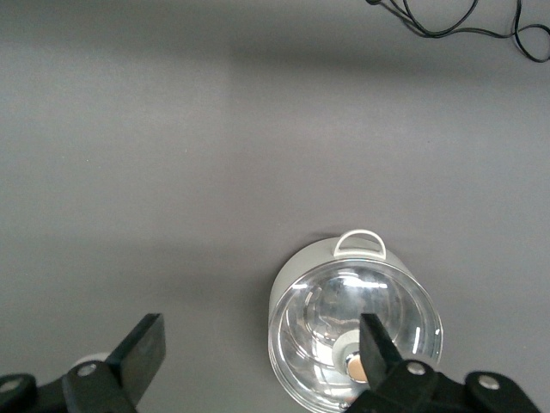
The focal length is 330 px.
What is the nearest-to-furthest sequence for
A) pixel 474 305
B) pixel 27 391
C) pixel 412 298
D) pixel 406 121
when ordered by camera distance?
pixel 27 391 < pixel 412 298 < pixel 406 121 < pixel 474 305

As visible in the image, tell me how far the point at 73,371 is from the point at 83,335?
1.984ft

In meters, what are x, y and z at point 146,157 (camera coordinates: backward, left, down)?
(-0.559, 0.220, -0.085)

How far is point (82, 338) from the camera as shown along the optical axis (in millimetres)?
605

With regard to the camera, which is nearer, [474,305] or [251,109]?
[251,109]

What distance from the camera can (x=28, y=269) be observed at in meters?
0.588

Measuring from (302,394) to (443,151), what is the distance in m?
0.440

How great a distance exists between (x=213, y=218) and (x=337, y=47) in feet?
1.136

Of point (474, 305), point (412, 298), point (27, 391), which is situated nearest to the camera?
point (27, 391)

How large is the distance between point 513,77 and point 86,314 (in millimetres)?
835

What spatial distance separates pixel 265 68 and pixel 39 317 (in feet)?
1.954

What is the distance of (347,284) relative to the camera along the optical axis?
564 millimetres

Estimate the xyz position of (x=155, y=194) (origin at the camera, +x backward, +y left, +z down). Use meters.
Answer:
(-0.567, 0.209, -0.024)

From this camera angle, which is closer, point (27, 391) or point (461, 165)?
point (27, 391)

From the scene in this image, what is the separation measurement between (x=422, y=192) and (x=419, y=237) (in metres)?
0.079

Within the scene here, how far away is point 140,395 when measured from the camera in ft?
0.409

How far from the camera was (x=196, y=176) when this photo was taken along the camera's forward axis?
22.11 inches

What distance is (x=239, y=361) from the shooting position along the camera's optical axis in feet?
1.994

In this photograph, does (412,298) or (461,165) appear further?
(461,165)

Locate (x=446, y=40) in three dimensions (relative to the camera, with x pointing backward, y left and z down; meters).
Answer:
(-0.527, -0.271, -0.268)

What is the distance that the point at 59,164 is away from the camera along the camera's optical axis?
56.3 cm

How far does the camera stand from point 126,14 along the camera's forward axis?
1.735 ft

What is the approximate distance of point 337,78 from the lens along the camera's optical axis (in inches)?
21.15
